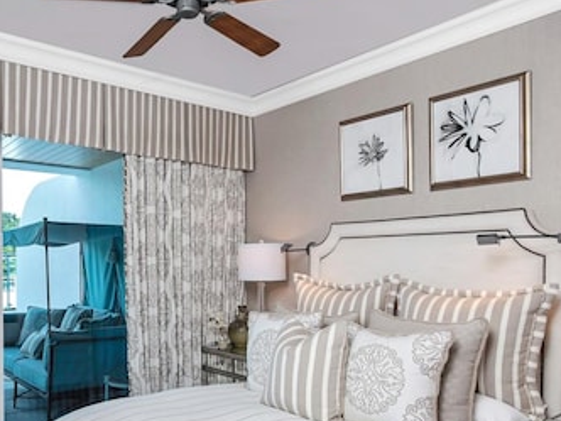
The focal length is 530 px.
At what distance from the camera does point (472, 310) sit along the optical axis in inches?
108

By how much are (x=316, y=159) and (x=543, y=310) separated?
1821 mm

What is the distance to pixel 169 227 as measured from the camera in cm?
392

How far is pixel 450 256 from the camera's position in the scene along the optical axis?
10.5 feet

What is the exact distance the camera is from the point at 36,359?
329 cm

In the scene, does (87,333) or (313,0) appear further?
(87,333)

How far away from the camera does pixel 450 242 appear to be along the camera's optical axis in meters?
3.23

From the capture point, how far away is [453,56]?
3.36 meters

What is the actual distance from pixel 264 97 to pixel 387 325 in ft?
7.39

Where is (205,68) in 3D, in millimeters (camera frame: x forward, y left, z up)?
(3671, 528, 952)

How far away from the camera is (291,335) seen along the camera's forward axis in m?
2.68

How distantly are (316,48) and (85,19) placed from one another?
1.42 metres

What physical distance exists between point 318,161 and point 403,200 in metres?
0.74

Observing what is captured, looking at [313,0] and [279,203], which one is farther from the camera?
[279,203]

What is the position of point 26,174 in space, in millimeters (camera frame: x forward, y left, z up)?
(3350, 1701, 246)

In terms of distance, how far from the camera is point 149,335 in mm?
3694

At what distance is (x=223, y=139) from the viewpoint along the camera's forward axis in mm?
4275

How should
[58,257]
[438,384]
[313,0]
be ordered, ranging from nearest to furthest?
[438,384]
[313,0]
[58,257]

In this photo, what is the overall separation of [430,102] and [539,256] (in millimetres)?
1085

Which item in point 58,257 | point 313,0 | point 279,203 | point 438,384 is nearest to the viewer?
point 438,384

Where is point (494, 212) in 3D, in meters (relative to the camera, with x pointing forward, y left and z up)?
(3.10, -1.11, -0.03)

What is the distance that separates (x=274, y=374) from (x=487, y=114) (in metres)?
1.83
